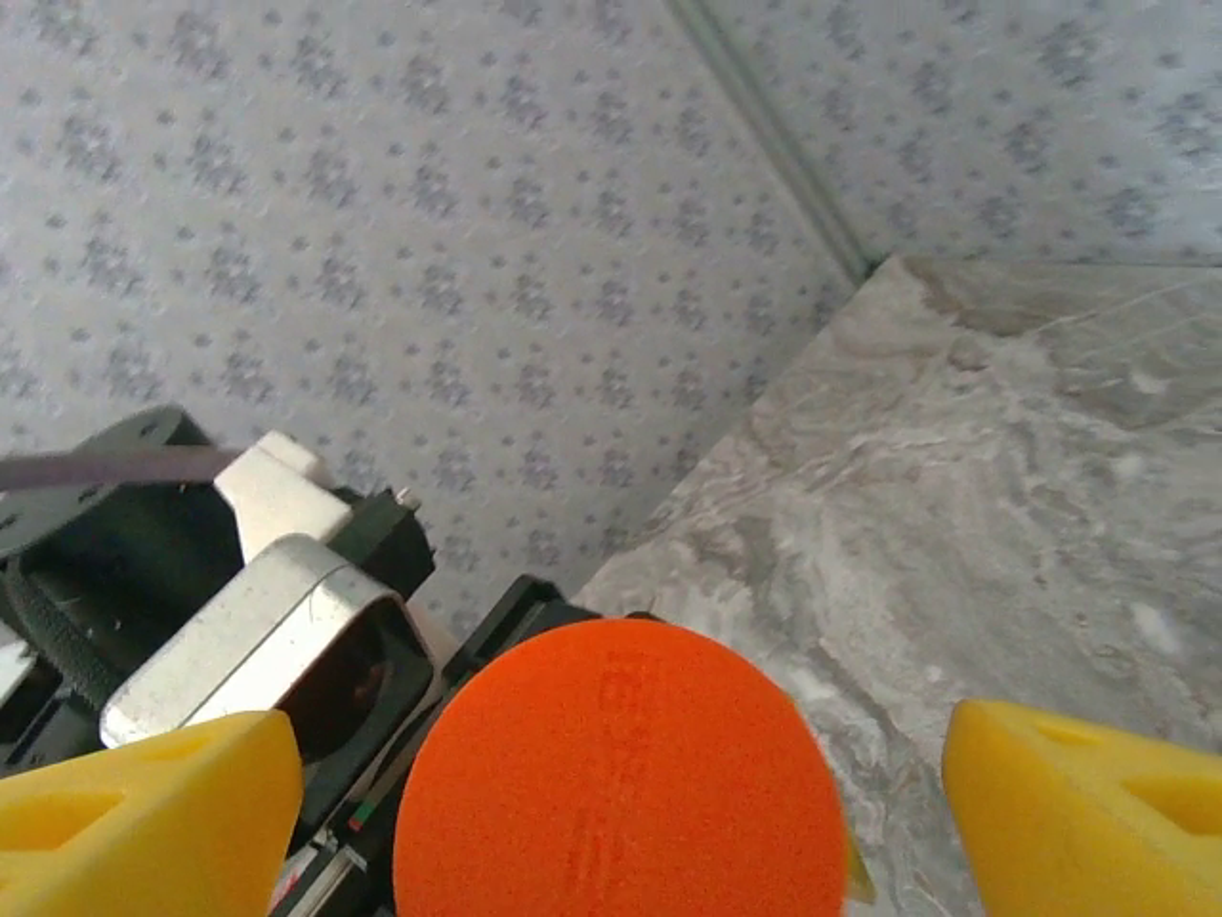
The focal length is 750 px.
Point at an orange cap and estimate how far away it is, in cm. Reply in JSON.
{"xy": [621, 772], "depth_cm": 8.5}
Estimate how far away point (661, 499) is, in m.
0.837
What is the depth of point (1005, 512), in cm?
48.1
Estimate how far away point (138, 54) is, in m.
0.561
